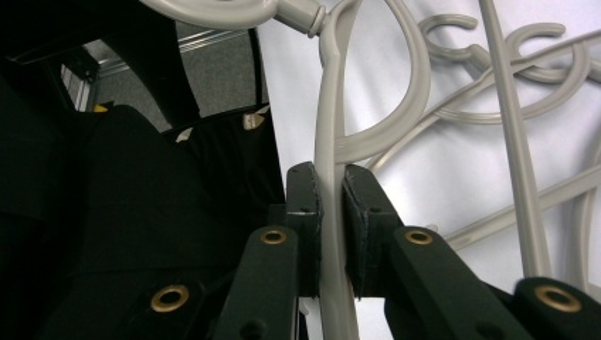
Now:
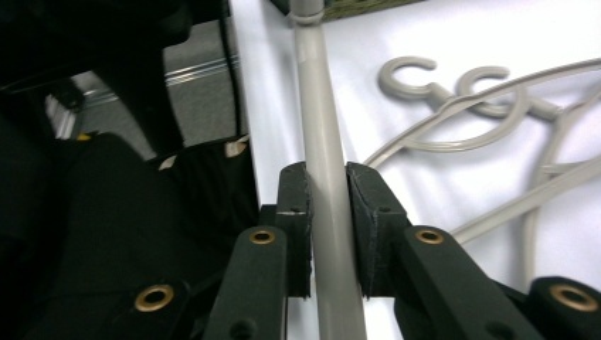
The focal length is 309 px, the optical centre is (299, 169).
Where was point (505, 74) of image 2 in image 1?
[559, 32]
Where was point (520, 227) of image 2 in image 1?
[573, 211]
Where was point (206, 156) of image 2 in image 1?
[223, 128]
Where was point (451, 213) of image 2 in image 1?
[492, 193]
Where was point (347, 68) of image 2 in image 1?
[375, 30]
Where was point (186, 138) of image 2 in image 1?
[201, 107]
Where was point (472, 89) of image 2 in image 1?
[520, 52]
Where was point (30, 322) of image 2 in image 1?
[58, 298]
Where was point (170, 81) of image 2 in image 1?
[184, 47]
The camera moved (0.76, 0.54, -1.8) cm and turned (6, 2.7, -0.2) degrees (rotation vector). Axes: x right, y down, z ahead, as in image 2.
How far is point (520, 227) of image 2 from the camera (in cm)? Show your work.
In image 1: (573, 211)
Lens distortion: small
Without the rotation = (573, 211) rotated by (-6, -2.7, 0.2) degrees = (553, 243)
Parallax in x = 553 - 520 = 33 px
Pixels from centre = 553 - 299 = 254 px
Depth = (focal length · move right - pixels from centre · move ahead) / parallax = (309 · 0.76 - 254 · (-1.8)) / 33 = (234.84 - (-457.2)) / 33 = 692.04 / 33 = 21.0 cm
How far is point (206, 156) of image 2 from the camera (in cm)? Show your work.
In image 1: (223, 128)
Lens distortion: small
Without the rotation = (223, 128) rotated by (-6, -2.7, 0.2) degrees = (208, 160)
Parallax in y = 160 - 156 = 4 px, too small to triangulate
Depth ≈ 40.1 cm
